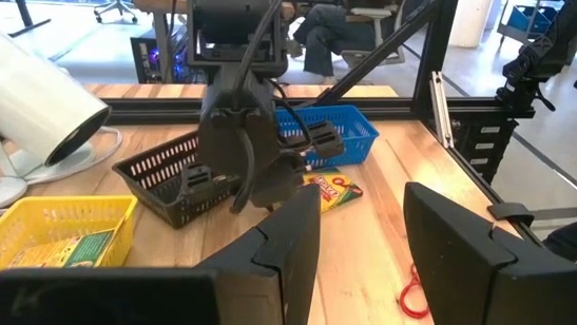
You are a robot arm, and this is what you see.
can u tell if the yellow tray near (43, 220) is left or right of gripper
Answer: left
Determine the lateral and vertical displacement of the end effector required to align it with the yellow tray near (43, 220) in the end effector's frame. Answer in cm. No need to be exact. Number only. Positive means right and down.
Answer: -30, 14
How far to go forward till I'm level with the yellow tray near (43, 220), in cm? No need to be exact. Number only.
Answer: 19
